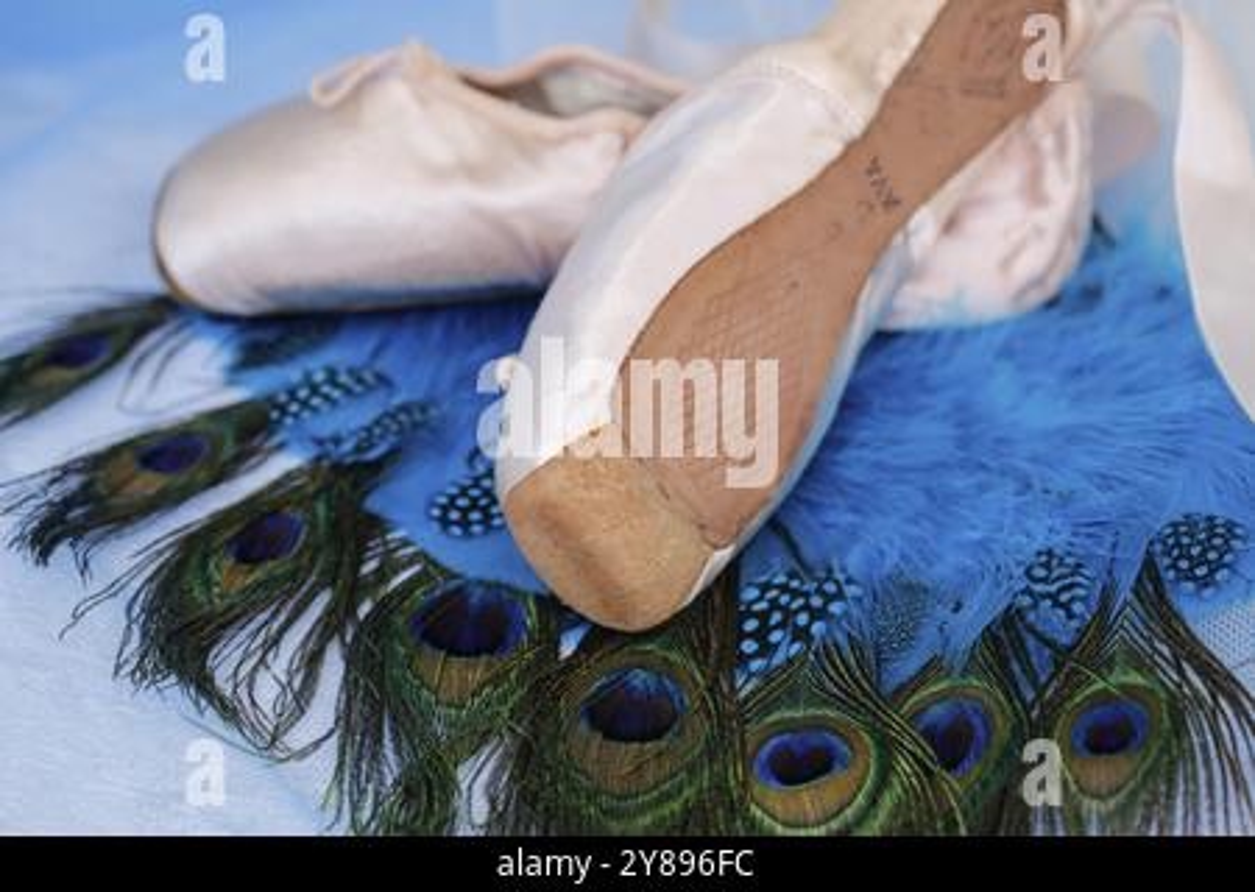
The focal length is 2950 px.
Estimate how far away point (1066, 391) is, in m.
0.83
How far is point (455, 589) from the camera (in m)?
0.77
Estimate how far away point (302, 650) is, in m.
0.75
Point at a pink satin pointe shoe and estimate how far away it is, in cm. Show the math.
Position in the image: (400, 185)
Edges: (154, 246), (679, 90)
Size in pixels = √((679 - 154)² + (246 - 90)²) = 548 px
Physical size ≈ 16.1 cm
Depth = focal length · physical size / size in pixels = 2950 · 16.1 / 548 = 86.7 cm
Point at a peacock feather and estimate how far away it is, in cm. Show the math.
Position in the image: (266, 583)
Edges: (182, 687), (416, 405)
Size in pixels = √((416 - 182)² + (687 - 405)²) = 366 px
Physical size ≈ 9.5 cm
Depth = focal length · physical size / size in pixels = 2950 · 9.5 / 366 = 76.6 cm
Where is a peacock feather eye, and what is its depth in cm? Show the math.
Position in the image: (631, 726)
Edges: (595, 781), (670, 664)
Size in pixels = √((670 - 595)² + (781 - 664)²) = 139 px
Physical size ≈ 3.4 cm
Depth = focal length · physical size / size in pixels = 2950 · 3.4 / 139 = 72.2 cm
